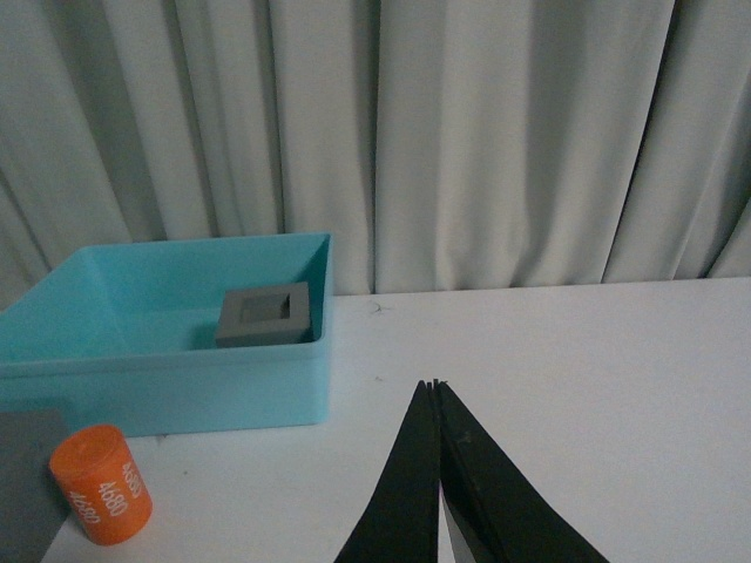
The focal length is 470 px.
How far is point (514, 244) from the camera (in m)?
0.635
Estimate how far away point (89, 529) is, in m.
0.343
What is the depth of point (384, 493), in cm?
6.9
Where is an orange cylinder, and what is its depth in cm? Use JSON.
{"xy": [92, 466], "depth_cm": 31.7}
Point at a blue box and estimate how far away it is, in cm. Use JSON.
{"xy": [108, 343], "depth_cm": 57.5}
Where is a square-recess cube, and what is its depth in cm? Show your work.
Position in the image: (270, 316)
Endpoints: (219, 319), (309, 312)
Size in pixels = sqrt((309 - 219)^2 + (319 - 312)^2) = 90 px
Physical size ≈ 8.9 cm
Depth = focal length * physical size / size in pixels = 470 * 8.9 / 90 = 46.5 cm
